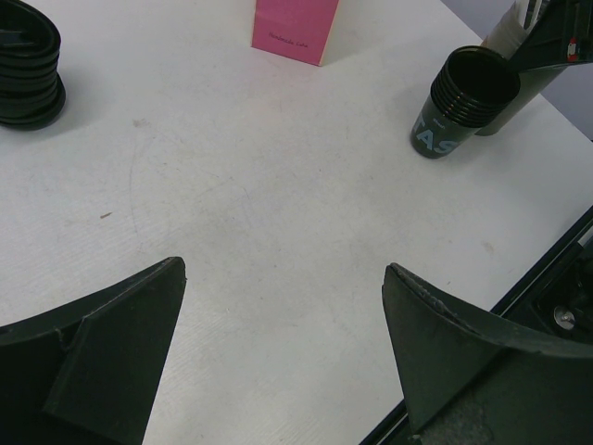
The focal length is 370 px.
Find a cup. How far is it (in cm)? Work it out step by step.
Location: (474, 85)
Edges: (434, 80), (484, 126)
Size in the image = sqrt((484 - 434)**2 + (126 - 80)**2) = 68 px
Actual size ~ 8.2 cm
Depth = focal length * actual size / size in the image = 370 * 8.2 / 68 = 44.6 cm
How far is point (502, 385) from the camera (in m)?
0.06
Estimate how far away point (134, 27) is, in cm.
51.2
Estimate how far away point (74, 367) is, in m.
0.08
